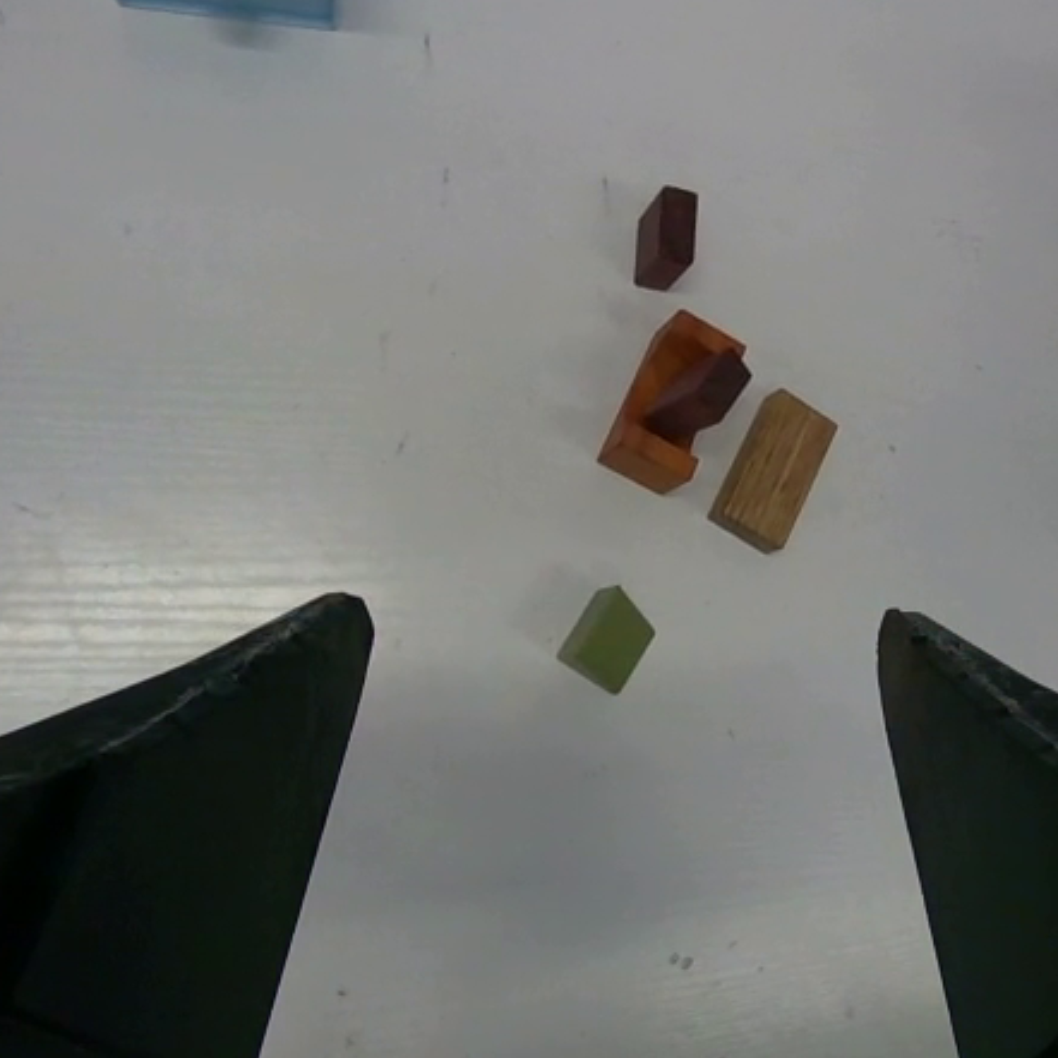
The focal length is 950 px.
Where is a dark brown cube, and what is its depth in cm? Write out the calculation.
Pixel: (668, 224)
Endpoints: (661, 290), (672, 187)
Size in pixels = √((672 - 661)² + (290 - 187)²) = 104 px
Real size ≈ 3.9 cm
Depth = focal length · real size / size in pixels = 950 · 3.9 / 104 = 35.6 cm
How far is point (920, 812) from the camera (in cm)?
12.4
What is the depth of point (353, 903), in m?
0.308
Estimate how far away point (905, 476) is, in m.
0.409
